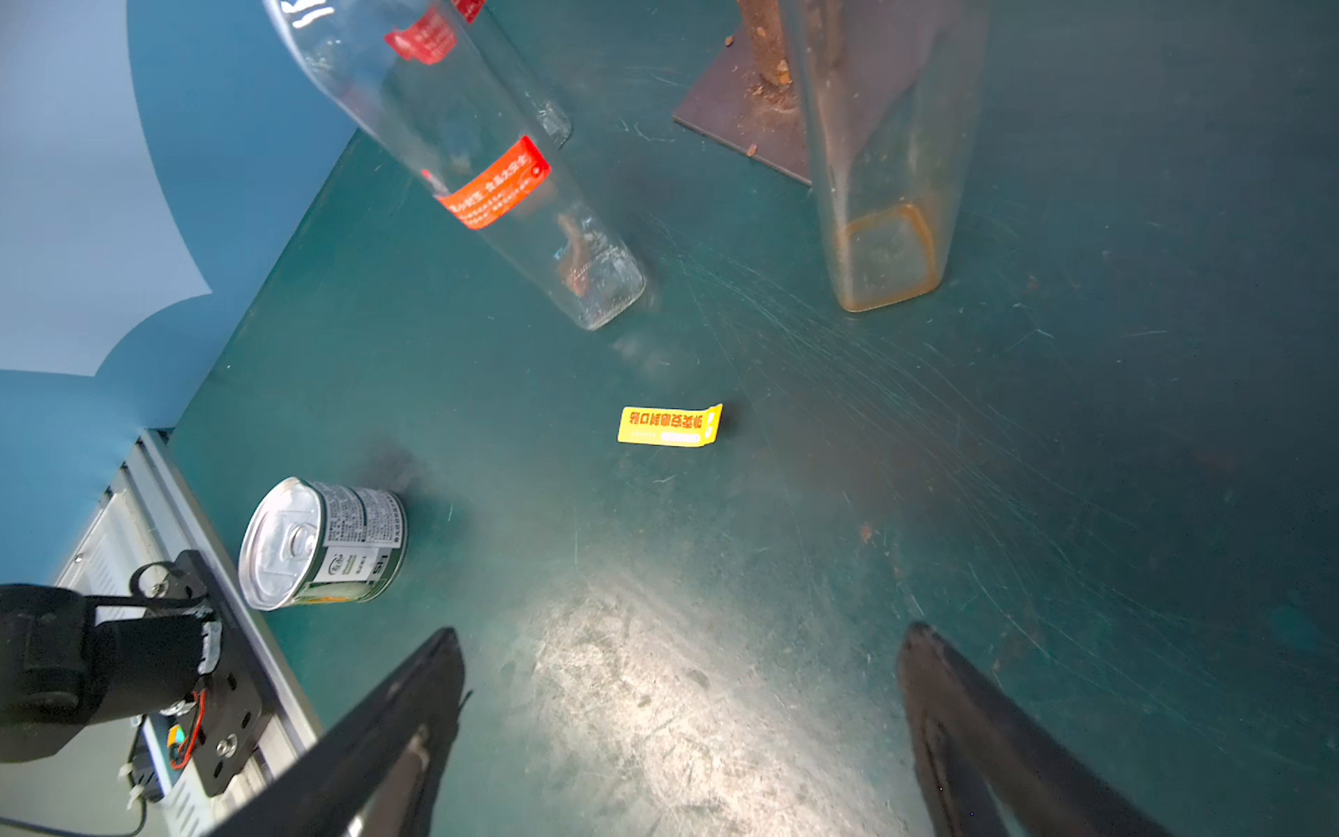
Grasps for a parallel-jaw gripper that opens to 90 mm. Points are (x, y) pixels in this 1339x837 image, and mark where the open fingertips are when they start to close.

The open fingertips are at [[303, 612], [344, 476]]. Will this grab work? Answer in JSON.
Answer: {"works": true}

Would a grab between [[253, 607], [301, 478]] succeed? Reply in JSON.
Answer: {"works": false, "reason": "slips"}

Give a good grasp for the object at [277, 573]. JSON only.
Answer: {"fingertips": [[313, 616], [346, 476]]}

